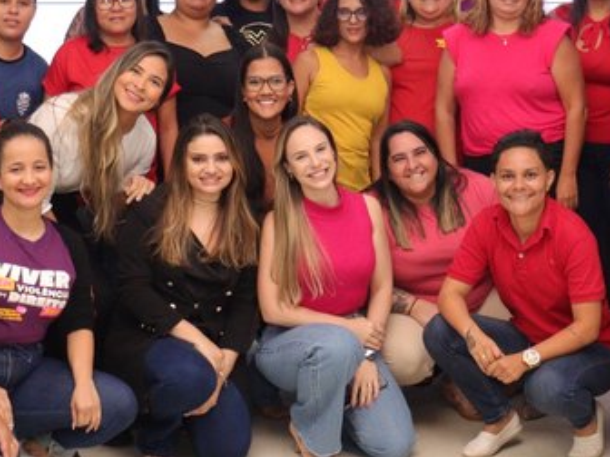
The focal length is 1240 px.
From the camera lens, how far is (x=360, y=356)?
362 cm

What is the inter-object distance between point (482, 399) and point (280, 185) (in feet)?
2.84

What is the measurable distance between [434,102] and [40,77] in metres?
1.34

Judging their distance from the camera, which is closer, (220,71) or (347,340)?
(347,340)

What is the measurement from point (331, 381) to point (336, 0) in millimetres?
1313

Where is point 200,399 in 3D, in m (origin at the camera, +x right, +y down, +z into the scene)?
(-0.29, 0.47, 3.52)

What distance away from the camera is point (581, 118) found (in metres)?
4.15

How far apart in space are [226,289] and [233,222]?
20cm

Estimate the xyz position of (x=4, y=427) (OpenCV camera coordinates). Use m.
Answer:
(-0.72, 0.47, 3.06)

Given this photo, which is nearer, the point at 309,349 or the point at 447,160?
the point at 309,349

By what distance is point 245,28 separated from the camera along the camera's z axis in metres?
4.52

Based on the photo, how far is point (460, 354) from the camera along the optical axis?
12.1 ft

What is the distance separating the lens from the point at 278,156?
3.71m

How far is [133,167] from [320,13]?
849 mm

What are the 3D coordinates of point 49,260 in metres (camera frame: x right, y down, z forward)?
(-0.68, 0.08, 3.36)

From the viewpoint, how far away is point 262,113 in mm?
3889

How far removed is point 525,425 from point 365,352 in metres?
0.66

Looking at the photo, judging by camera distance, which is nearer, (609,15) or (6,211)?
(6,211)

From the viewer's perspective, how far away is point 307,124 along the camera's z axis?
3.68 m

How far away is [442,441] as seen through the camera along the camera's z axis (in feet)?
12.6

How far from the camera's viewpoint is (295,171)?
3678 millimetres
